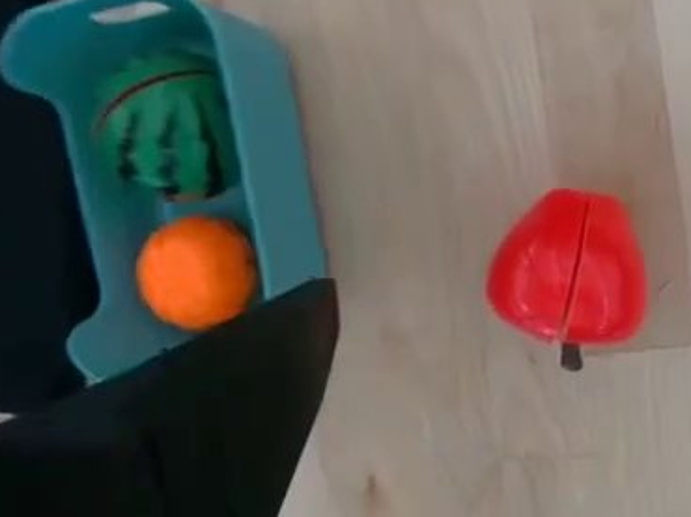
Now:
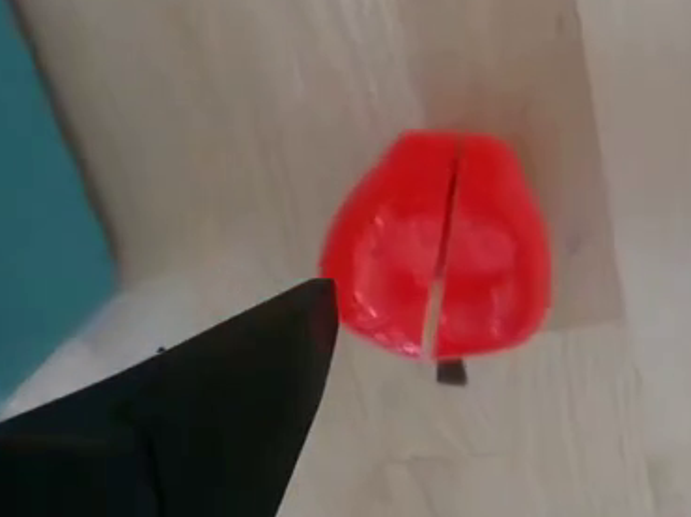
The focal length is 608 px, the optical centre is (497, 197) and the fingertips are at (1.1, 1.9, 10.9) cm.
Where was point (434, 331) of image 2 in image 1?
[564, 322]
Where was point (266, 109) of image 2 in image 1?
[448, 178]
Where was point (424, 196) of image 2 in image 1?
[562, 233]
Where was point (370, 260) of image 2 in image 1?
[524, 273]
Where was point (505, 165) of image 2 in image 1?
[618, 214]
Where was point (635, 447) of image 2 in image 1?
out of view
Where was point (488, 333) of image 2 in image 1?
[599, 329]
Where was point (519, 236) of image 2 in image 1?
[625, 265]
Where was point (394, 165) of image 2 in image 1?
[544, 210]
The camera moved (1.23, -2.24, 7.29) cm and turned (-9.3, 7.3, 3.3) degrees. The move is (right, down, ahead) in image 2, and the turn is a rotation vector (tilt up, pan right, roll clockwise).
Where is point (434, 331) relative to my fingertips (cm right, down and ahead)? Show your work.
Match in image 1: (564, 322)
Lens distortion: small
Corrected for the turn = (564, 322) rotated by (9.3, -7.3, -3.3) degrees = (490, 219)
Disparity in y = 219 - 331 = -112 px
Pixels from centre = 219 - 197 = 22 px
Depth = (focal length * move down - pixels from centre * move ahead) / disparity = (608 * (-2.24) - 22 * 7.29) / (-112) = (-1361.92 - 160.38) / (-112) = -1522.3 / (-112) = 13.6 cm
Right of the camera = (x - centre x) * depth / focal length = (434 - 497) * 13.6 / 608 = -1.4 cm
Down from the camera = (y - centre y) * depth / focal length = (331 - 197) * 13.6 / 608 = 3.0 cm
From the fingertips = (right, down, depth) - fingertips = (-1.4, 3.0, 13.6) - (1.1, 1.9, 10.9) = (-2.5, 1.1, 2.7) cm
Would closing now pinch that exact spot? no
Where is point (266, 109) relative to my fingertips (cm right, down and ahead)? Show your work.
Match in image 1: (448, 178)
Lens distortion: small
Corrected for the turn = (448, 178) rotated by (9.3, -7.3, -3.3) degrees = (363, 82)
Disparity in x = 363 - 266 = 97 px
Pixels from centre = 363 - 497 = -134 px
Depth = (focal length * move right - pixels from centre * move ahead) / disparity = (608 * 1.23 - (-134) * 7.29) / 97 = (747.84 - (-976.86)) / 97 = 1724.7 / 97 = 17.8 cm
Right of the camera = (x - centre x) * depth / focal length = (266 - 497) * 17.8 / 608 = -6.8 cm
Down from the camera = (y - centre y) * depth / focal length = (109 - 197) * 17.8 / 608 = -2.6 cm
From the fingertips = (right, down, depth) - fingertips = (-6.8, -2.6, 17.8) - (1.1, 1.9, 10.9) = (-7.9, -4.5, 6.9) cm
Would closing now pinch that exact spot? no
